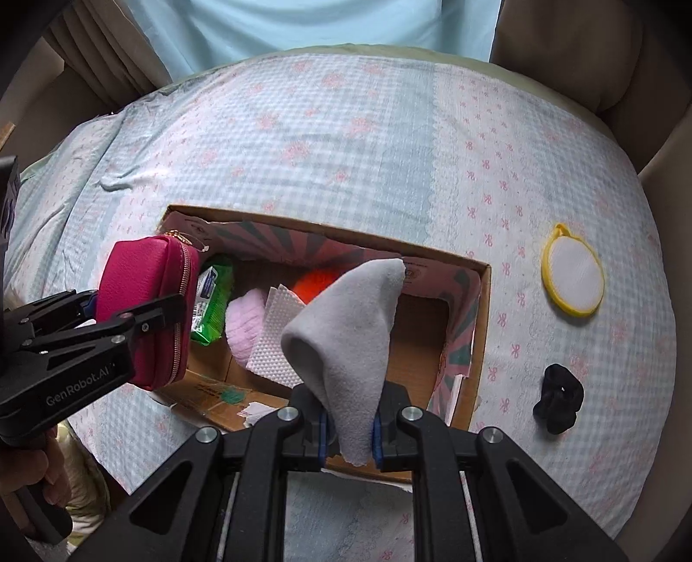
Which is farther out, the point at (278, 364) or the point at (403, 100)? the point at (403, 100)
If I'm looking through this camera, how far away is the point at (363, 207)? 309 mm
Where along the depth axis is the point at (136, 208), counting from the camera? 373 mm
